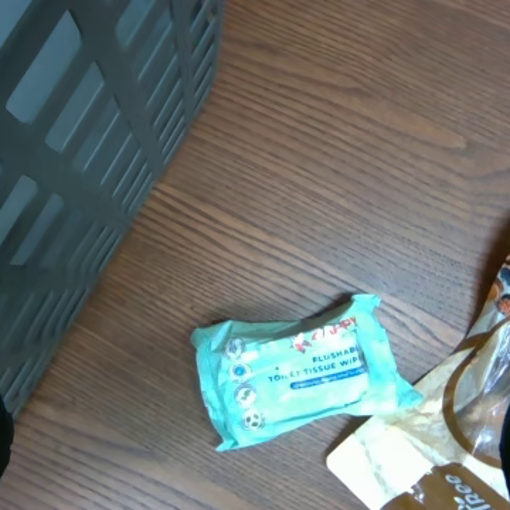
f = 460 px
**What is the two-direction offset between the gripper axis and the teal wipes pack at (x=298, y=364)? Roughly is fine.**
It's 0.04 m to the right and 0.11 m down in the gripper's frame.

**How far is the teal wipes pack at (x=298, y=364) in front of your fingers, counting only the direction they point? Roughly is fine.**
0.15 m in the pointing direction.

